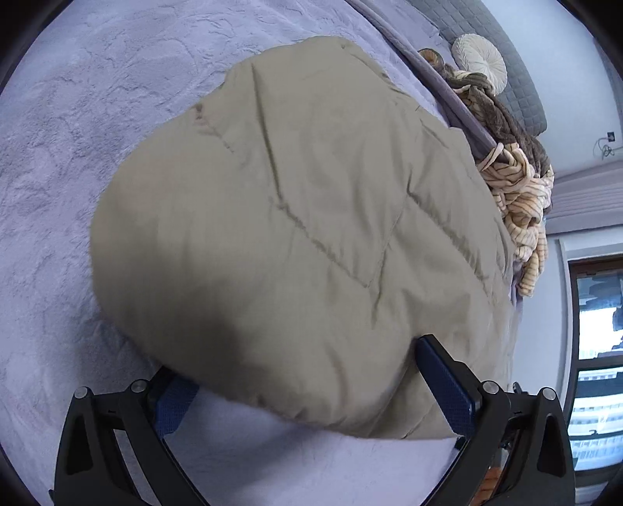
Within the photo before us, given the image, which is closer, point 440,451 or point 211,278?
point 211,278

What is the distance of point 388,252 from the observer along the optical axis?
0.12m

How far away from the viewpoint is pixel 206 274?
7.2 cm

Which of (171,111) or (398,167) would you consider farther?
(398,167)

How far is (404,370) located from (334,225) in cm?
8.4

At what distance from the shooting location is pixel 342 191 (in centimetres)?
10.9

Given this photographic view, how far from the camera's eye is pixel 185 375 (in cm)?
7.5

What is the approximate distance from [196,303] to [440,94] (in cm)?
58.0

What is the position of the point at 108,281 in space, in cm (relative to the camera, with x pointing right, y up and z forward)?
(-6.8, -0.5, 5.8)

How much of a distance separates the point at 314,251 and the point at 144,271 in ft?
0.21

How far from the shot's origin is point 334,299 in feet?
0.33

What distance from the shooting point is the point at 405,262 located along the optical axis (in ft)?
0.40

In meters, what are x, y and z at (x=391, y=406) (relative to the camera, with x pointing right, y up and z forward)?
(0.042, -0.077, 0.111)

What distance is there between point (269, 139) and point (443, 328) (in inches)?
5.42

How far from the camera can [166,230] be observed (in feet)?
0.22

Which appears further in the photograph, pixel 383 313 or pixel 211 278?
pixel 383 313

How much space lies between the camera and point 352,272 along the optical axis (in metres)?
0.11

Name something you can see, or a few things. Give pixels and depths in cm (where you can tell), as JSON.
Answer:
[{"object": "lilac bed cover", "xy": [58, 175]}, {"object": "beige quilted jacket", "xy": [295, 233], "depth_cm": 9.5}]
